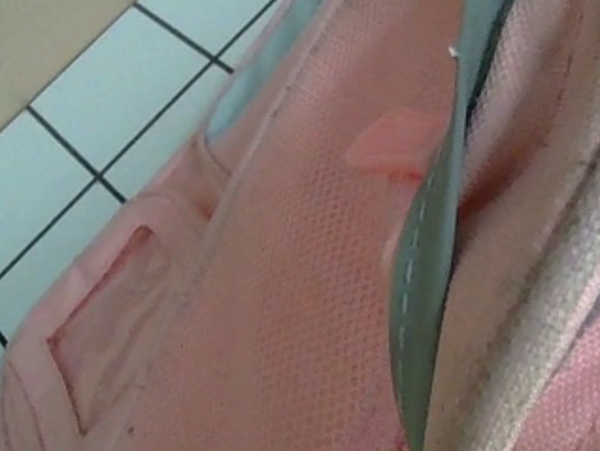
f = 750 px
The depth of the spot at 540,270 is 70 mm.
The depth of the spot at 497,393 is 68 mm.
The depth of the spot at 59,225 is 461 mm.
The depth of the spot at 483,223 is 80 mm.
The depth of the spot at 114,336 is 353 mm.
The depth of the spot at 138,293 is 356 mm.
